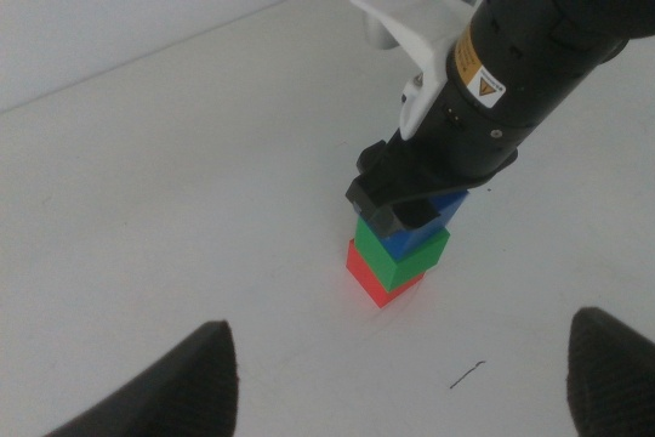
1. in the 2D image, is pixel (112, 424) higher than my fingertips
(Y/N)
N
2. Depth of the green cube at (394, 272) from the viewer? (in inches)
approximately 16.6 in
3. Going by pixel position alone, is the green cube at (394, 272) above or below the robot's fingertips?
above
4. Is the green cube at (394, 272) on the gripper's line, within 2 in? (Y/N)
N
